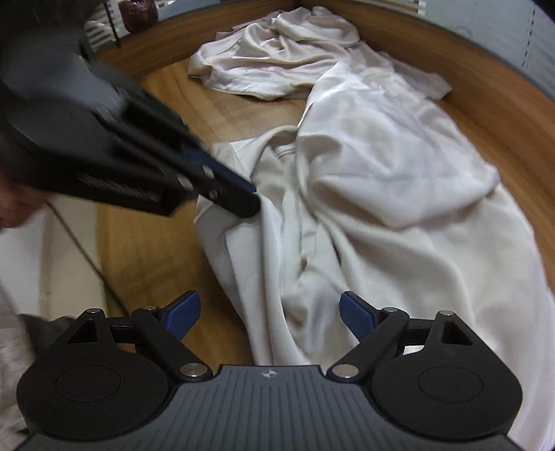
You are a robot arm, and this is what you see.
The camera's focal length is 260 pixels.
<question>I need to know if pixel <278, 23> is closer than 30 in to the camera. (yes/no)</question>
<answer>yes</answer>
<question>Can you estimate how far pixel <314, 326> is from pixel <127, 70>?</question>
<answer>27.5 in</answer>
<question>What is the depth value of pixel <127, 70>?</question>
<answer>18.6 in</answer>
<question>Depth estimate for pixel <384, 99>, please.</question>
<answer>11.1 in</answer>
